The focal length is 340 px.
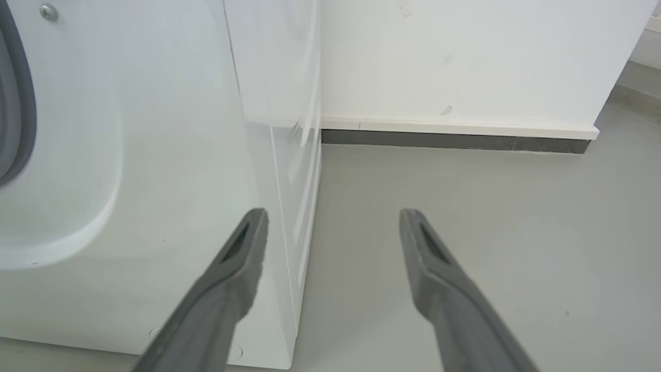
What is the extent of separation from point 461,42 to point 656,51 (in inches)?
34.57

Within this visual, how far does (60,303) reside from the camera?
0.353 meters

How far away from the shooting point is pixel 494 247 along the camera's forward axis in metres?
0.628

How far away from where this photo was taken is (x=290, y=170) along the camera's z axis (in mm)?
348

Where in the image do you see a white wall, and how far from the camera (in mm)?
(471, 41), 696 mm

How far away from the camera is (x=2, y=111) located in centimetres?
21.3

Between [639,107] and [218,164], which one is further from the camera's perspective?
[639,107]

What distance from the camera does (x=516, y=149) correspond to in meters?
0.846

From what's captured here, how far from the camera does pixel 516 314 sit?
525 millimetres

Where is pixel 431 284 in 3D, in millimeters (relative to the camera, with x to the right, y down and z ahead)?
(25, 24, 82)

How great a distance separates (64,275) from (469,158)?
81.2 cm

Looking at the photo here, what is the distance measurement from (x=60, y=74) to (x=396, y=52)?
0.649 m

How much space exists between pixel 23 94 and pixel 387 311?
0.504 meters

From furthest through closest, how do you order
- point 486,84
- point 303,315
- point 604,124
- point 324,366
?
point 604,124 > point 486,84 > point 303,315 > point 324,366

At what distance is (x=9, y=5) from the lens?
17.3 cm

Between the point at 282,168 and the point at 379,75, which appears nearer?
the point at 282,168

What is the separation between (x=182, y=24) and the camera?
156 mm

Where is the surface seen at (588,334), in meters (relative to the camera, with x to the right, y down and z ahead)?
(0.397, 0.228, 0.497)
